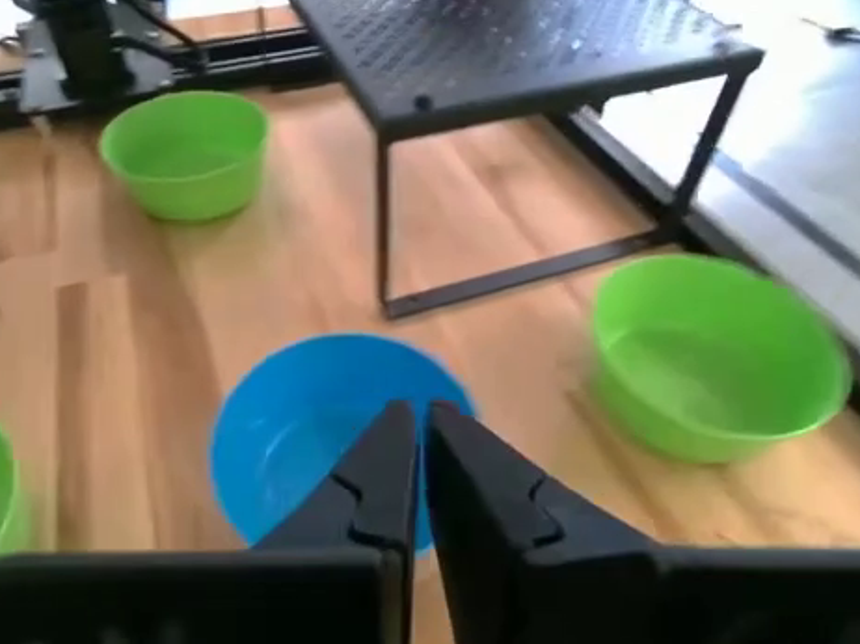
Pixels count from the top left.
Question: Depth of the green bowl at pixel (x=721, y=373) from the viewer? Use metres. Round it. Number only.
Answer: 0.34

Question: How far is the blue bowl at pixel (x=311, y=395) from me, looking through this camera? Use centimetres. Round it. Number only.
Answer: 31

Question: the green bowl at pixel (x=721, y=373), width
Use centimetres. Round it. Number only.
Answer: 12

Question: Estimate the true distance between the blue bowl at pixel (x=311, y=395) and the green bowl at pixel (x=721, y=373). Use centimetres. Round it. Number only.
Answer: 23

